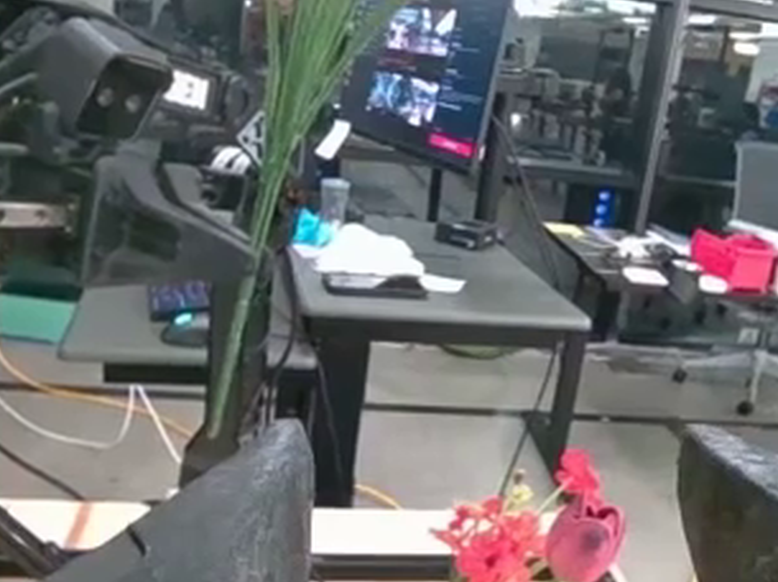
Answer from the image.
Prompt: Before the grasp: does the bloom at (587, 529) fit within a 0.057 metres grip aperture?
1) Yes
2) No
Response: 1

